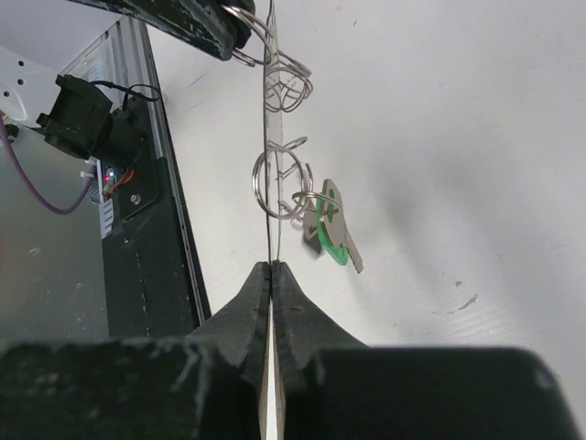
Tell me which of the point at (244, 245) and the point at (382, 220) is more distant from the lens. Return JSON.
Answer: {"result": "point at (244, 245)"}
In this photo, does the point at (402, 45) lie less than 23 cm from the point the shot was taken from? Return JSON.
Answer: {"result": false}
Tell me by how much the point at (81, 58) is farther from the camera than the point at (322, 324). Measure in cm. Return JSON.
Answer: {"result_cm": 63.4}
How far does the point at (256, 151) lie from the point of view of this shot, in cm? Return JSON.
Answer: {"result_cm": 45.8}
